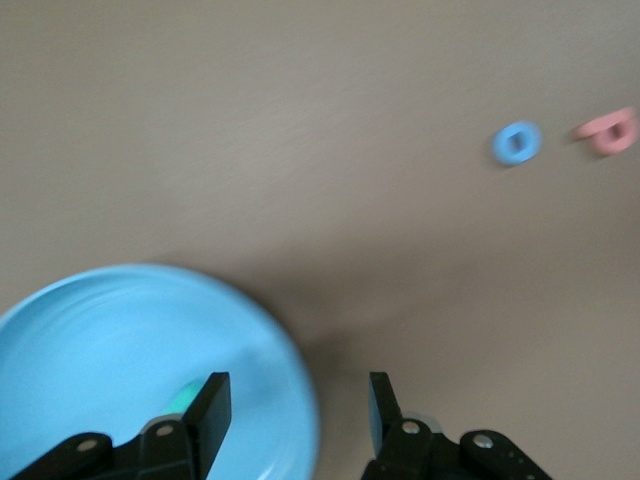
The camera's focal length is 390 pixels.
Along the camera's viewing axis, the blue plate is 23 cm out.
